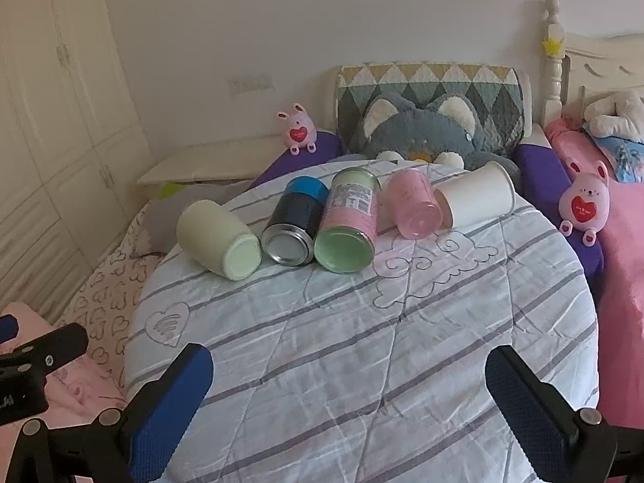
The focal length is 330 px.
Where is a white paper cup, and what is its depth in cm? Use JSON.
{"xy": [477, 194], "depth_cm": 36.9}
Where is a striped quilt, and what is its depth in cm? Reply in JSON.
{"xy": [364, 343], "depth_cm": 29.0}
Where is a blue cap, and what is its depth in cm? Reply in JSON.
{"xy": [307, 187], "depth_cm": 41.1}
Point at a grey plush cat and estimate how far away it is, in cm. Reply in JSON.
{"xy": [417, 131], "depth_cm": 93.0}
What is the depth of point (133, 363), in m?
0.299
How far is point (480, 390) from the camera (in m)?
0.231
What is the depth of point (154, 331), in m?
0.328
